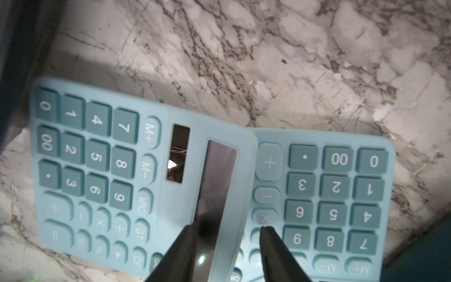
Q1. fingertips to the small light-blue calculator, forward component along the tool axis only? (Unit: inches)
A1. roughly 0.7 in

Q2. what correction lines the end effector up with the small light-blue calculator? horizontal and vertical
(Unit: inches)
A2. left: 2.0 in, then up: 1.3 in

